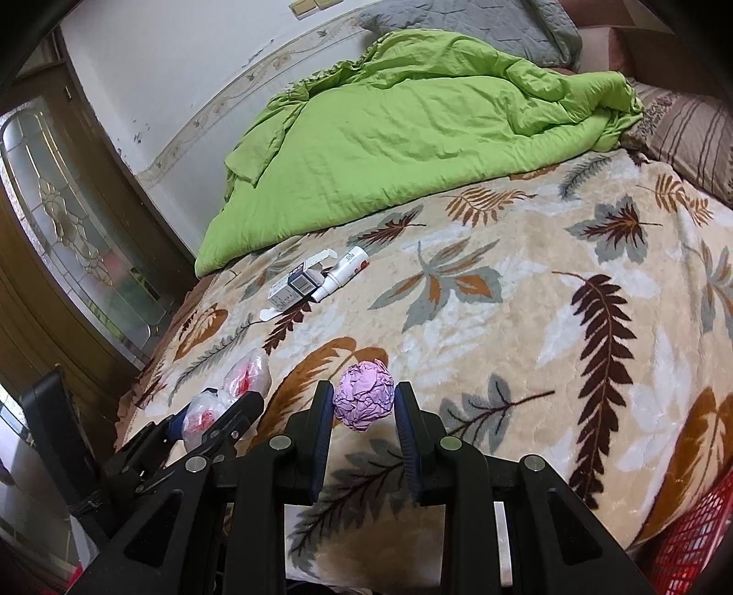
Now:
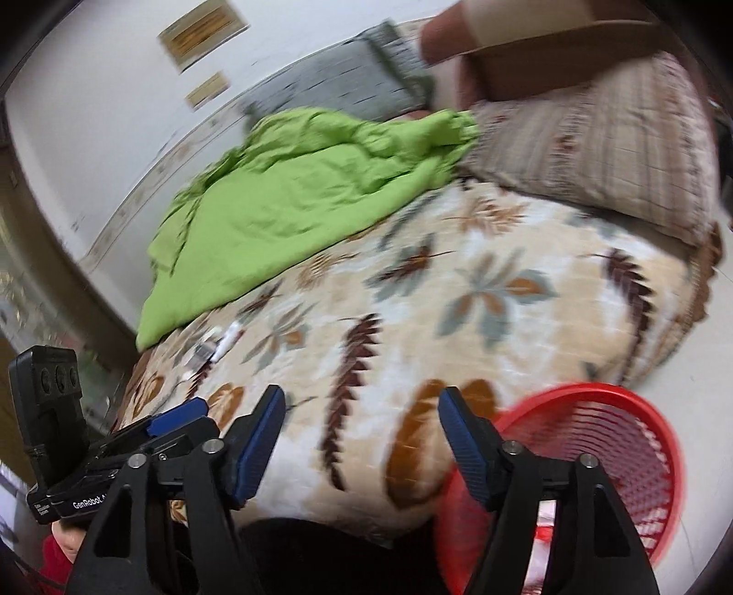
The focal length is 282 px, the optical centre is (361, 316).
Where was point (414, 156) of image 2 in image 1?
[584, 109]
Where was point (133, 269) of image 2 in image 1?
[201, 187]
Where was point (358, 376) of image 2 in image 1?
[622, 366]
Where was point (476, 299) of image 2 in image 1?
[714, 293]
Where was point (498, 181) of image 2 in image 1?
[673, 166]
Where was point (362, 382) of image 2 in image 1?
[627, 378]
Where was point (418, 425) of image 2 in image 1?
[696, 452]
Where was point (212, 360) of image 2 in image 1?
[313, 297]
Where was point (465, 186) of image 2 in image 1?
[639, 158]
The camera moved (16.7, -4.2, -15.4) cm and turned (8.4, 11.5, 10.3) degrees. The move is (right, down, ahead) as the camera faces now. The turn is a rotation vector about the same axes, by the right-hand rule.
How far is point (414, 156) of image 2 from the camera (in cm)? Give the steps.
Same point in image 1: (584, 109)
Lens distortion: too large to triangulate
Depth ~ 60.4 cm
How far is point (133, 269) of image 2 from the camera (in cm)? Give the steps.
Same point in image 1: (201, 187)
Lens distortion: too large to triangulate
Depth ~ 102.9 cm
